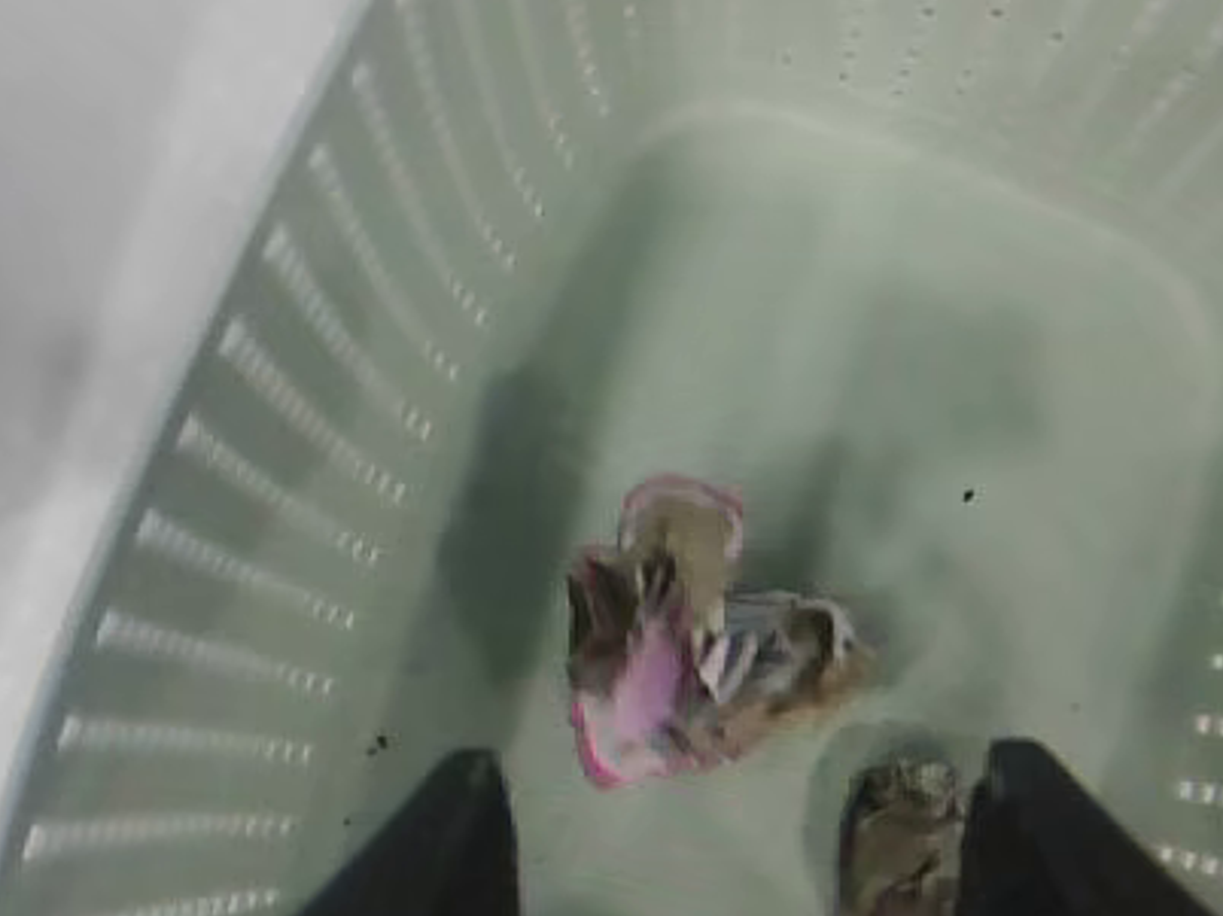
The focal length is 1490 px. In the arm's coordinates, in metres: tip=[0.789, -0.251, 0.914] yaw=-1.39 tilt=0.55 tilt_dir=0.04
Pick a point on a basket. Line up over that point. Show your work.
Basket: at (1130, 244)
Spot straight below the gripper: (662, 727)
Offset right in the picture: about 0.083 m
Offset up in the picture: about 0.082 m
Picture right, in the arm's axes = (cos(yaw), sin(yaw)) = (cos(-1.39), sin(-1.39)) = (0.180, -0.984)
Picture up, in the arm's axes = (-sin(yaw), cos(yaw)) = (0.984, 0.180)
Move = offset right * picture right + offset up * picture up = 0.083 * (0.180, -0.984) + 0.082 * (0.984, 0.180) = (0.096, -0.067) m
New position = tip + move = (0.789, -0.251) + (0.096, -0.067) = (0.885, -0.318) m
Length of the move = sqrt(0.096^2 + (-0.067)^2) = 0.117 m
Lined up to begin with (within 0.02 m)? 0.117 >= 0.02, so no
